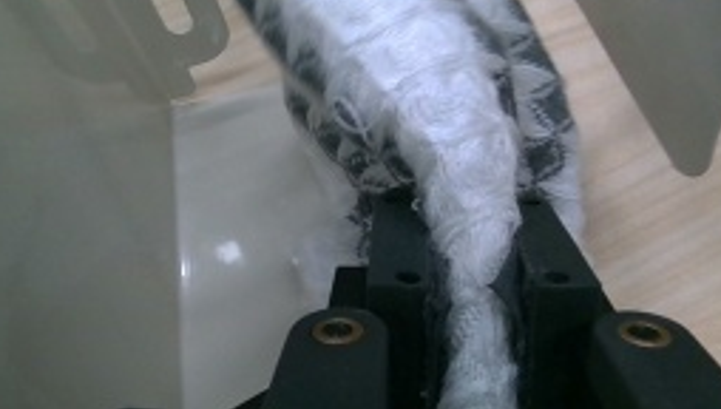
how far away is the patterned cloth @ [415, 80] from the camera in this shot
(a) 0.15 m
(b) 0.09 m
b
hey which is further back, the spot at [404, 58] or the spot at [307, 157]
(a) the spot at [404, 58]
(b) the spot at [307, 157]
b
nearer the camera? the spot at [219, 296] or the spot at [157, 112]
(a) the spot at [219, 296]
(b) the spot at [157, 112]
a
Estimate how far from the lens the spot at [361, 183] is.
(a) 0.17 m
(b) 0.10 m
b
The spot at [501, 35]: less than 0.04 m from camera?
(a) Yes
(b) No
b
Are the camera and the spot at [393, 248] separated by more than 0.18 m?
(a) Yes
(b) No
b
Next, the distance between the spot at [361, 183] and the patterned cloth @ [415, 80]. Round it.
0.02 m
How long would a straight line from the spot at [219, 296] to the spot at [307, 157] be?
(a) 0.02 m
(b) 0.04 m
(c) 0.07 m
b
